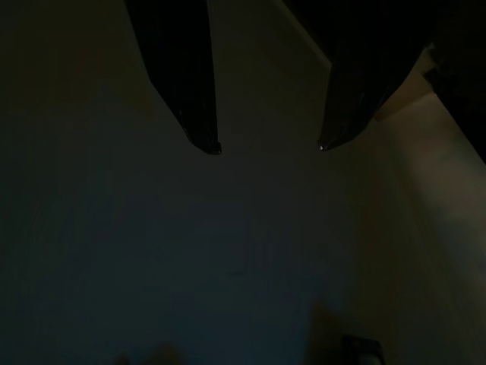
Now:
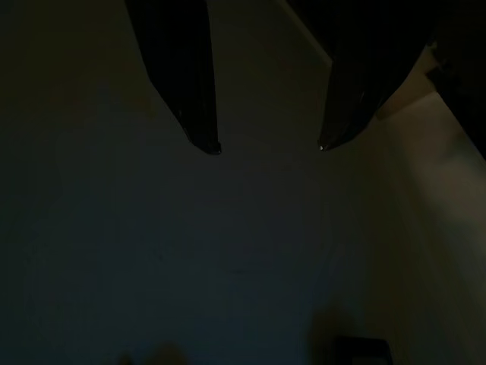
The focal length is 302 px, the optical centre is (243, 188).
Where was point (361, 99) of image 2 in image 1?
on the gripper
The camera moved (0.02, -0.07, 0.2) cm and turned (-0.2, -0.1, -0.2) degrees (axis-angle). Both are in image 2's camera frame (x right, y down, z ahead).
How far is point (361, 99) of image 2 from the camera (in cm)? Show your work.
Same point in image 1: it moves with the camera, so can't triangulate
Estimated depth ≈ 7.6 cm
